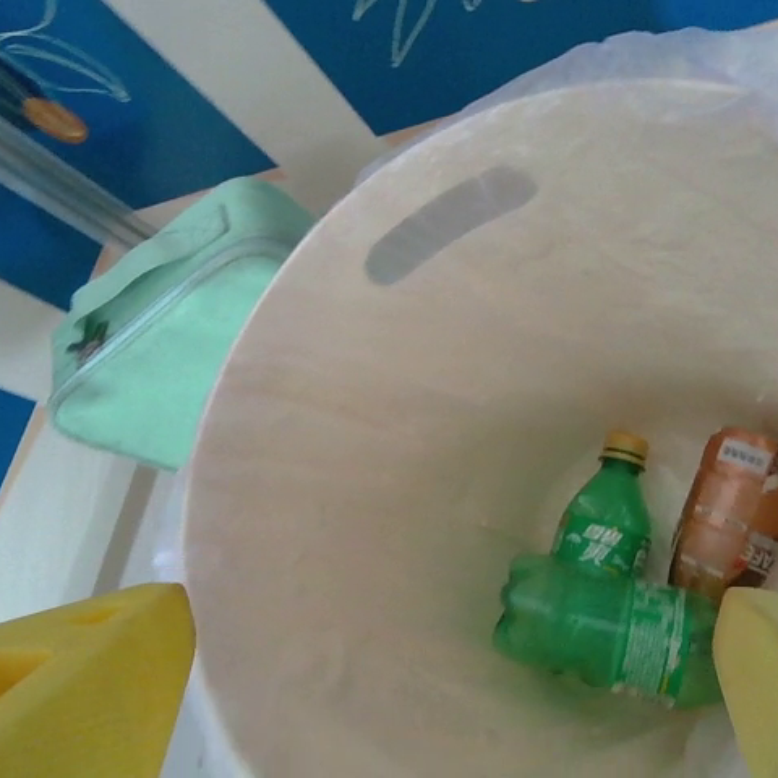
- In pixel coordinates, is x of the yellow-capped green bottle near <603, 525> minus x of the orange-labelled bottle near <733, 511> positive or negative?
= negative
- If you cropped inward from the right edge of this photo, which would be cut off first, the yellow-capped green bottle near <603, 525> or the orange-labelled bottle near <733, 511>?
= the orange-labelled bottle
